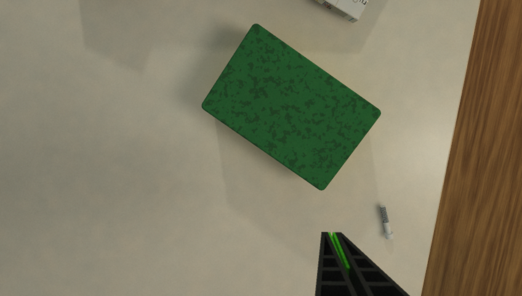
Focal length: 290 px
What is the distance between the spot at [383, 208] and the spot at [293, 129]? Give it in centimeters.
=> roughly 9.4 cm
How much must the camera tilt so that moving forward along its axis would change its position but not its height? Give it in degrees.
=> roughly 82°
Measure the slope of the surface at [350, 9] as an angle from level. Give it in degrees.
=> roughly 11°
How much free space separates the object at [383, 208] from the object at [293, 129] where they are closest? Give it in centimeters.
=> roughly 4.8 cm
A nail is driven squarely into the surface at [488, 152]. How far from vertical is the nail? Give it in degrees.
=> roughly 90°
